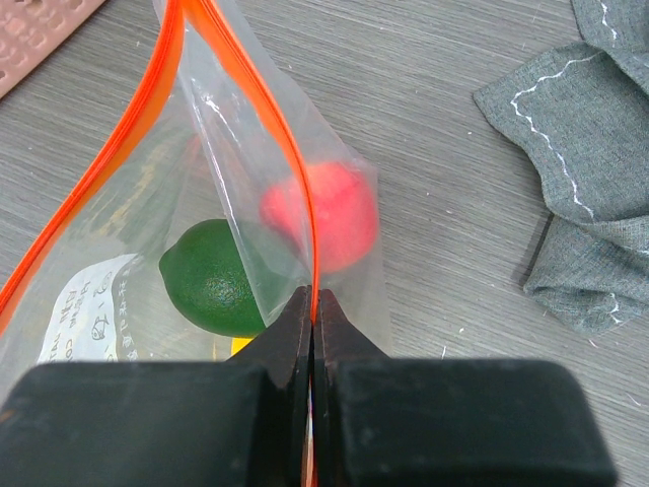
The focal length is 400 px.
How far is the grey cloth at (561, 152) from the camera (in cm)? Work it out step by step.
Physical span ≈ 20.2 cm
Edges: (561, 48), (561, 321)
Apparent span = 321 − 48 = 273 px
Distance = focal length × physical span / apparent span = 400 × 20.2 / 273 = 29.6 cm
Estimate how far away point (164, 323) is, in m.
0.328
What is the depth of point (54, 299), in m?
0.337
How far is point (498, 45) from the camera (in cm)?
31.1
